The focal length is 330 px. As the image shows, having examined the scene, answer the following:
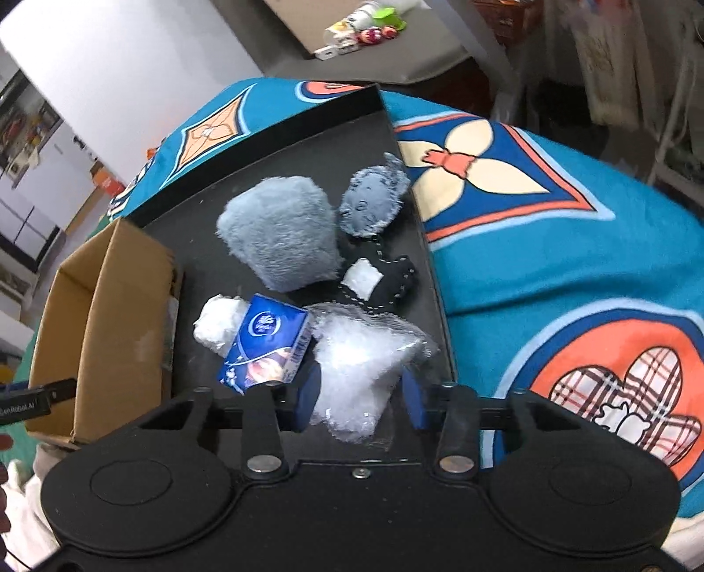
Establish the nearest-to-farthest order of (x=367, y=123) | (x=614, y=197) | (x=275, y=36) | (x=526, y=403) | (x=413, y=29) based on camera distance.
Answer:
(x=526, y=403)
(x=614, y=197)
(x=367, y=123)
(x=413, y=29)
(x=275, y=36)

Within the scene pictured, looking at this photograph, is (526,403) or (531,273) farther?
(531,273)

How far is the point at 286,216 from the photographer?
0.183m

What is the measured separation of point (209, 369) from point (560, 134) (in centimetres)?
62.9

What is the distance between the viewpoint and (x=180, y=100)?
115.4cm

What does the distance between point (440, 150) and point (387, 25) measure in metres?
0.503

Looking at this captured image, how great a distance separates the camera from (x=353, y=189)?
0.241 m

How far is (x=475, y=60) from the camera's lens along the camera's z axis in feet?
1.333

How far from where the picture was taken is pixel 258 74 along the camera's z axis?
1351mm

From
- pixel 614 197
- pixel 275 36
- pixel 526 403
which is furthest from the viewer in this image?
pixel 275 36

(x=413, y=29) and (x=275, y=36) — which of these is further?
(x=275, y=36)

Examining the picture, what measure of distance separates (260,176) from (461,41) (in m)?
0.352

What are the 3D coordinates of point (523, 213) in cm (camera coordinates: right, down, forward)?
(11.4, -5.4, 20.7)

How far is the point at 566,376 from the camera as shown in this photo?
0.512 feet

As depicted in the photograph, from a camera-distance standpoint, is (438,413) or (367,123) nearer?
(438,413)

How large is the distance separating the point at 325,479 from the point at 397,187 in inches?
8.05

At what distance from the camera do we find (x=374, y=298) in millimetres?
199

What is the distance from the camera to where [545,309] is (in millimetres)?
177

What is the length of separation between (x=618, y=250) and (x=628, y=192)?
0.062m

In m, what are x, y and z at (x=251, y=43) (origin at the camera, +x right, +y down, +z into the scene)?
(-0.241, -0.543, 0.539)

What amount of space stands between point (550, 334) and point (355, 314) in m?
0.117

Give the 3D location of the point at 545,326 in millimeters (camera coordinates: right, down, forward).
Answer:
(110, 21, 174)

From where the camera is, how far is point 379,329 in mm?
178
